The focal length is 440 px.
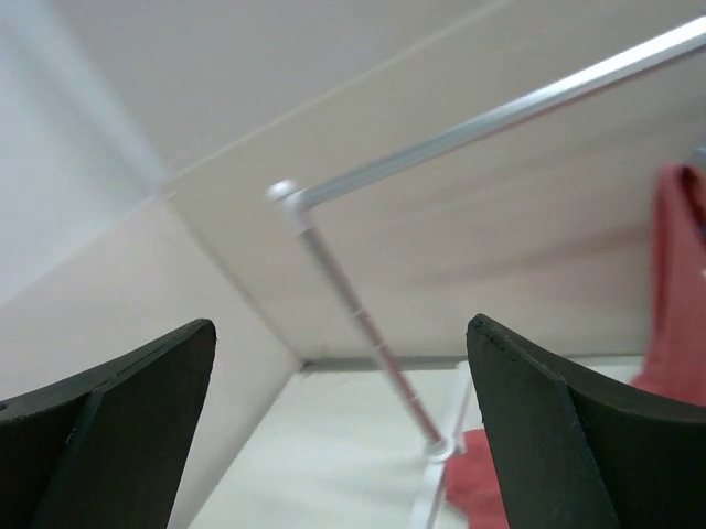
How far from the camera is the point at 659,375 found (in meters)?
0.573

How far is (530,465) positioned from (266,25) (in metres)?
0.718

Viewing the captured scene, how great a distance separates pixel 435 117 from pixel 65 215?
0.726 meters

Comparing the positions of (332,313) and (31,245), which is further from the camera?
(332,313)

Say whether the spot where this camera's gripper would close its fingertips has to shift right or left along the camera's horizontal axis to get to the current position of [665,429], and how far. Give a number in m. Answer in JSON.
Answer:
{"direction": "right", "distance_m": 0.044}

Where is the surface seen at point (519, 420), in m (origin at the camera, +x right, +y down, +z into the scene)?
(0.039, 0.036, 0.102)

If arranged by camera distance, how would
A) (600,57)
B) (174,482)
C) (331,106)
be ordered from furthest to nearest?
(331,106), (600,57), (174,482)

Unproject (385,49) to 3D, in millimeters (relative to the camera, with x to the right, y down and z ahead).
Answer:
(42, -303, 600)

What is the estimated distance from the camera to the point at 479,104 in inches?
22.43

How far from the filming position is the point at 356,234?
81.7cm

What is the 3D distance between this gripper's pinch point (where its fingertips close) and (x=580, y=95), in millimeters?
287

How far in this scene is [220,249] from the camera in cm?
103.6

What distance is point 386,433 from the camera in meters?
0.811

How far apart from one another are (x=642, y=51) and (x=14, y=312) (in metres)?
0.943

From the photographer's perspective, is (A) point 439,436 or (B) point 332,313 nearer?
(A) point 439,436

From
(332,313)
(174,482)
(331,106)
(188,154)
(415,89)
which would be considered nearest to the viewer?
(174,482)

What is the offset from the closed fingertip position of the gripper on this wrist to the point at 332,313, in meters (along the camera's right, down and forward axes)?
(-0.046, 0.086, 0.850)

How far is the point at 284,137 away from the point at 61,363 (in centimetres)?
58.2

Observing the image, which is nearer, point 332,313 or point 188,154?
point 188,154

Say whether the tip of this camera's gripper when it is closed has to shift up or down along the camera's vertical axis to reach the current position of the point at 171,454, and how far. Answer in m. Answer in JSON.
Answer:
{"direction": "down", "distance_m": 0.030}

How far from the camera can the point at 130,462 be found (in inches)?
3.66

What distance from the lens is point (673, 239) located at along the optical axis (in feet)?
1.522

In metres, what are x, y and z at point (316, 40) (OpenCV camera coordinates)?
(-0.058, -0.335, 0.637)

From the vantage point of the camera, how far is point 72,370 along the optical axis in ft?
2.640

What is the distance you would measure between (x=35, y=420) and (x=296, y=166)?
29.15 inches

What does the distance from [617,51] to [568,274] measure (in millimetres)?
322

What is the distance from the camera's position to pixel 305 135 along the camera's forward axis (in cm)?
72.5
